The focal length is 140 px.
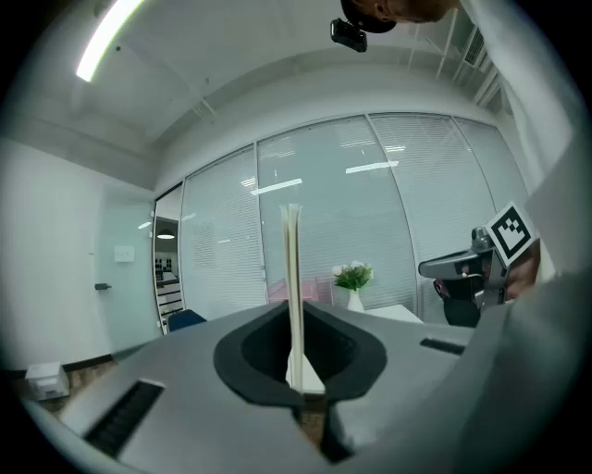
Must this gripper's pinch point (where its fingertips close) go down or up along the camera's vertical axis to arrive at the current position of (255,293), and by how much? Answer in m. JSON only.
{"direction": "down", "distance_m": 0.410}

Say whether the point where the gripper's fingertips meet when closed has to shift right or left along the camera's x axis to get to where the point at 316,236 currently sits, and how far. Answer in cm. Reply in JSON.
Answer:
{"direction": "right", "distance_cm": 14.3}

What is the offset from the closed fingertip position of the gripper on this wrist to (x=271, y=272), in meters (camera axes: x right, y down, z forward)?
(-0.197, 0.233, 0.936)

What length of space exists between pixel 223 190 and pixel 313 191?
0.928m

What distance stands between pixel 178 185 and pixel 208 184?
0.742m

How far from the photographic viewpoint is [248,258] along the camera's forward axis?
1117 mm

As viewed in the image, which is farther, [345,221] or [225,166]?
[225,166]

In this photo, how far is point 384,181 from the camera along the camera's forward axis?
3.066ft

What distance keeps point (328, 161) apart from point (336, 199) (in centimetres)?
35.3

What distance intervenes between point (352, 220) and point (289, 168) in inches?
27.38

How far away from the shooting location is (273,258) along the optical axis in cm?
105.9

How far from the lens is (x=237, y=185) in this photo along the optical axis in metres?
1.271

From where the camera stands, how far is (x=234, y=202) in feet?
4.091

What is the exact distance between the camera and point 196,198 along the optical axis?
1.418 meters

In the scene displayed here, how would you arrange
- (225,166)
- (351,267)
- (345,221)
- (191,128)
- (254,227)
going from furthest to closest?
1. (191,128)
2. (225,166)
3. (254,227)
4. (345,221)
5. (351,267)

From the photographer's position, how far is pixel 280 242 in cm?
106.5

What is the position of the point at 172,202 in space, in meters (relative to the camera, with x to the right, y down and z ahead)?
(-1.867, -0.504, 1.676)

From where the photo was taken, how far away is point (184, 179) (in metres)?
1.525

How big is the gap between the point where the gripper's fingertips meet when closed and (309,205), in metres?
0.989

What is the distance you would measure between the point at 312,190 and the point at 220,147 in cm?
133.4

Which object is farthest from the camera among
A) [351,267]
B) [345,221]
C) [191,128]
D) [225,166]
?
[191,128]

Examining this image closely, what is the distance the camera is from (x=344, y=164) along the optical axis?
1035 mm

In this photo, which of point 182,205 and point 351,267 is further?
point 182,205

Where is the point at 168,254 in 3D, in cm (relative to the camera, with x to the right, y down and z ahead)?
(-233.2, 34.2, 202.7)

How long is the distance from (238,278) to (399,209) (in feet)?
4.554

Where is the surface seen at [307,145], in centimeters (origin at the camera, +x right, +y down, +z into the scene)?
(10.5, -82.0, 114.5)
